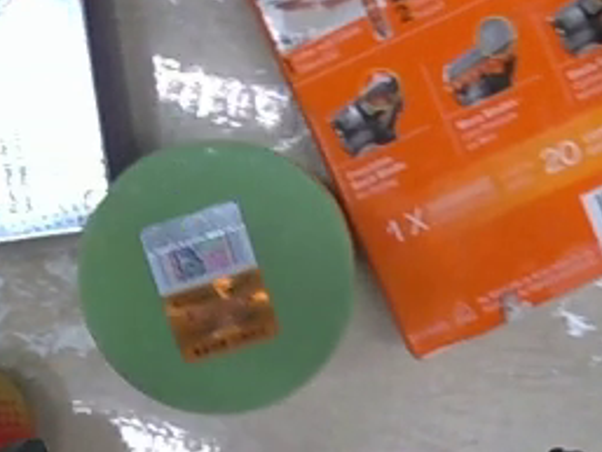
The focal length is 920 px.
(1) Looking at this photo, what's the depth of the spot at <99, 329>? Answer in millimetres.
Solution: 162 millimetres.
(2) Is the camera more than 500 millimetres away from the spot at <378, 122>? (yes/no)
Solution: No.
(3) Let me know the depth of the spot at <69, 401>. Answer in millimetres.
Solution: 273 millimetres.
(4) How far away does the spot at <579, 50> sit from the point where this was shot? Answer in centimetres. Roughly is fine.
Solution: 24 centimetres.
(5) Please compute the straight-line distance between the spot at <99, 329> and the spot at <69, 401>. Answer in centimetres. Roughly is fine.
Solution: 12 centimetres.
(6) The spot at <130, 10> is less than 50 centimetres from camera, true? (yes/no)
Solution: Yes.
